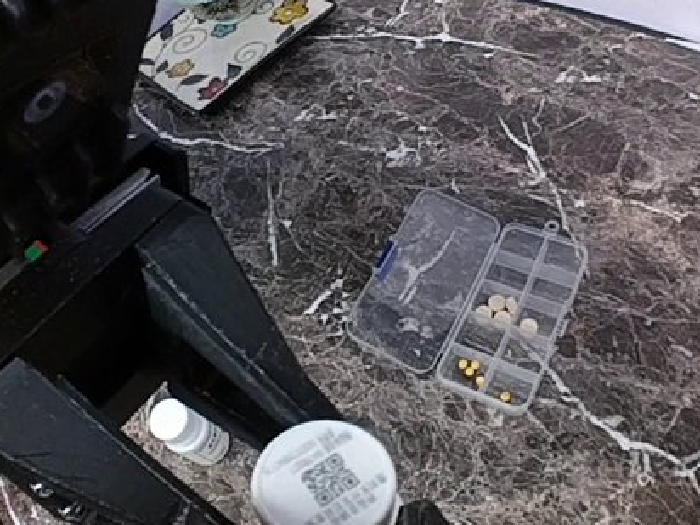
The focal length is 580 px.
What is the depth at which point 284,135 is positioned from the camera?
1.788 feet

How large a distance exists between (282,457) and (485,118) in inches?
17.39

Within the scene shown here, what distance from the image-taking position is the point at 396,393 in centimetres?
38.5

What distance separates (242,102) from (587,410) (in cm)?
44.7

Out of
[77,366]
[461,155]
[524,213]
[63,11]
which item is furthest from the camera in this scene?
[461,155]

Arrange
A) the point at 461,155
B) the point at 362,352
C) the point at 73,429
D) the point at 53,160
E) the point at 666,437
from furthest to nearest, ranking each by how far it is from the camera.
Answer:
the point at 461,155 > the point at 362,352 > the point at 666,437 > the point at 73,429 > the point at 53,160

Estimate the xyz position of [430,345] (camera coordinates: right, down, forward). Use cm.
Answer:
(5.5, 5.7, 39.5)

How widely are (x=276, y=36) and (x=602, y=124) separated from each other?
1.212 feet

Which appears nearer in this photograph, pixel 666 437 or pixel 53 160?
pixel 53 160

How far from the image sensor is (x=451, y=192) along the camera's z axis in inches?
18.24

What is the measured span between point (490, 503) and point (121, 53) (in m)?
0.34

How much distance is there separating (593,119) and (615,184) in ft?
0.23

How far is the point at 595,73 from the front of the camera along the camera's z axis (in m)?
0.48

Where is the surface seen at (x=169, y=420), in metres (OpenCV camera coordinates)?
(-0.112, 0.100, 0.346)

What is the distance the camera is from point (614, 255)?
39.2cm

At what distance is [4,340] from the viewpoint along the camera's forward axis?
101 millimetres

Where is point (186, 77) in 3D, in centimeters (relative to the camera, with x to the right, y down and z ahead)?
(-18.7, -21.2, 62.7)

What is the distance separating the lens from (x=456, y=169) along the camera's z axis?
47.3cm

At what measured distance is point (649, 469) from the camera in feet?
1.02

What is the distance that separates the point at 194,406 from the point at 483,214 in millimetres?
311

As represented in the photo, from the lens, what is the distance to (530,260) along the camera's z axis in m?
0.40

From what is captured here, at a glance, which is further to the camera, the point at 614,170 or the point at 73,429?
the point at 614,170

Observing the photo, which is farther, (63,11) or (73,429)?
(73,429)
